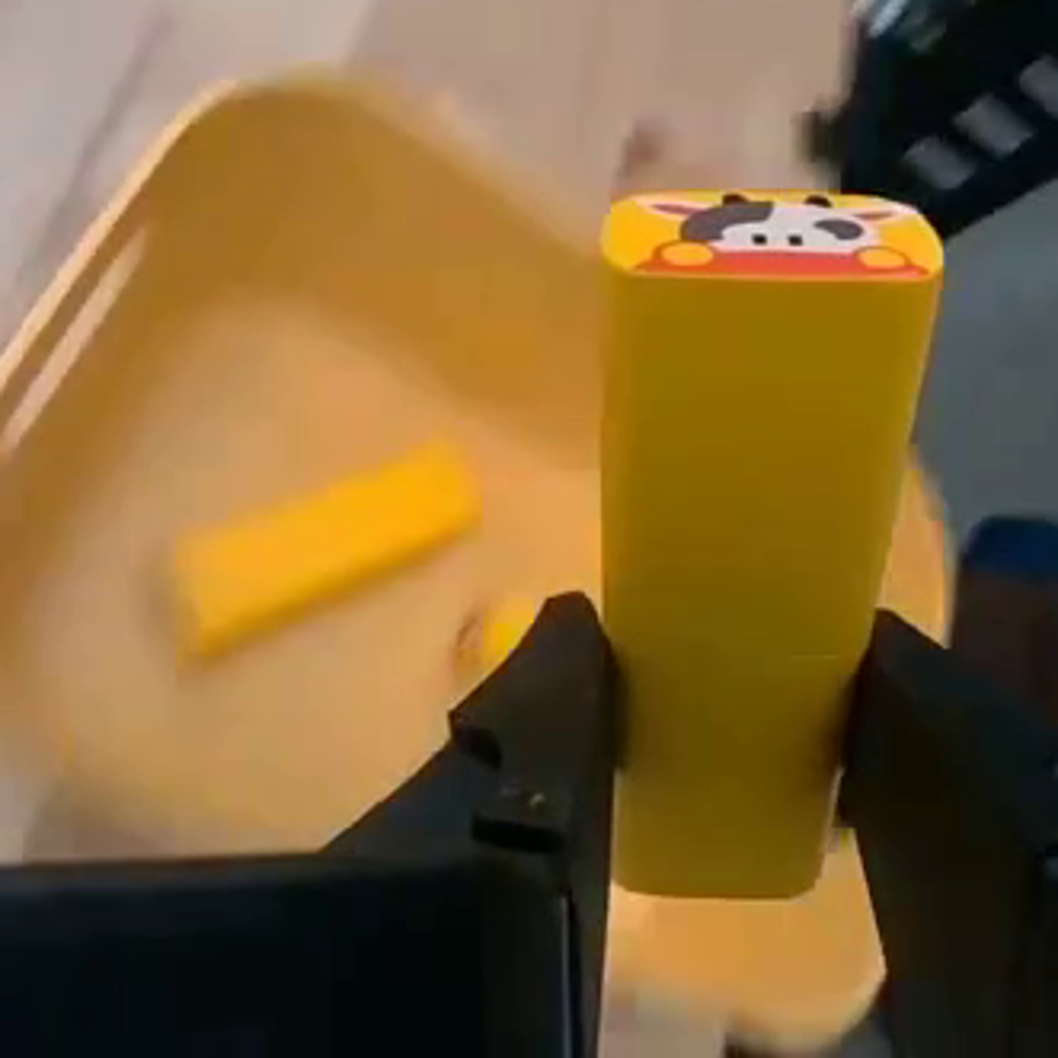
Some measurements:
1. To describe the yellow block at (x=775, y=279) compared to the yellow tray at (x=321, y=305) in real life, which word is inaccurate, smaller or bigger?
bigger
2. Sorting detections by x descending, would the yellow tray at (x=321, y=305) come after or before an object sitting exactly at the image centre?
after
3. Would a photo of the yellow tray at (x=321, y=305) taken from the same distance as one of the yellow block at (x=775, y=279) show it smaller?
no
